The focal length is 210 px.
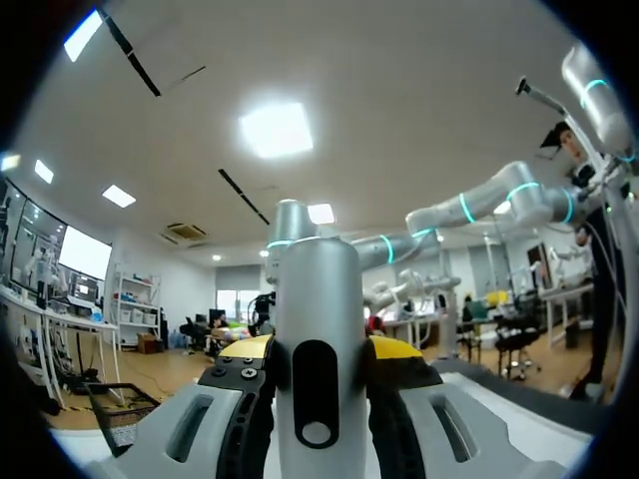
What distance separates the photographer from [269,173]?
246.9 cm

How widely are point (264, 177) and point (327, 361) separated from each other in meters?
2.73

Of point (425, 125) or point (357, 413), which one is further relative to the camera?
point (425, 125)

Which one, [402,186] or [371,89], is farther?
[402,186]

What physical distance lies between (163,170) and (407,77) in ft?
9.60

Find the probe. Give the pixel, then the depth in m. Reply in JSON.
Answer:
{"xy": [319, 329], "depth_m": 0.086}

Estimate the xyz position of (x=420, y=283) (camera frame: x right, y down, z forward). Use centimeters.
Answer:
(74.2, 28.6, 149.9)

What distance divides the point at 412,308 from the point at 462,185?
279.3cm

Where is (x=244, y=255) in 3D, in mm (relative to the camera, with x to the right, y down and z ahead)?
(-2013, 226, 5033)

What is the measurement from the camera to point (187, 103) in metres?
1.29

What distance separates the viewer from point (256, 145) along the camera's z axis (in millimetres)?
1885

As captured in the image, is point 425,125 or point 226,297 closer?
point 425,125

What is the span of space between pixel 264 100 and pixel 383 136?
4.156 ft

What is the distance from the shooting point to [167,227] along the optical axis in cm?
340.2

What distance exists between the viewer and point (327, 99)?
60.73 inches

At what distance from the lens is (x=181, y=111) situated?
1.34 metres

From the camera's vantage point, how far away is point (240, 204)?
303.1 centimetres

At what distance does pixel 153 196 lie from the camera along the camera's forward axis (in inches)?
96.33
